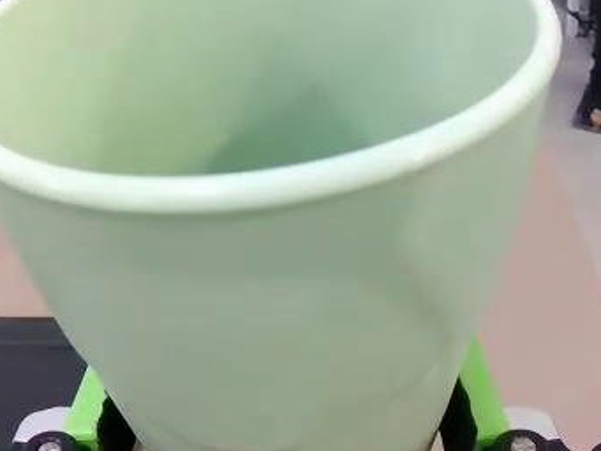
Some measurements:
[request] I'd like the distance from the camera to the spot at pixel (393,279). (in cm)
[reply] Maybe 6.5 cm.
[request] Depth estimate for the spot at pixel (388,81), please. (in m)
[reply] The depth is 0.115 m.
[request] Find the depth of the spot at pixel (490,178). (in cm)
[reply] Estimated at 6.3 cm.
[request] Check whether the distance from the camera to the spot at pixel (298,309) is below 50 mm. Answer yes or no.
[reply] no
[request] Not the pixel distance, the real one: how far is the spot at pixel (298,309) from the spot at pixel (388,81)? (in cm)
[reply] About 6.4 cm.
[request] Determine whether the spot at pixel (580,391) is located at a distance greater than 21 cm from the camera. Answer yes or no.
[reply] yes
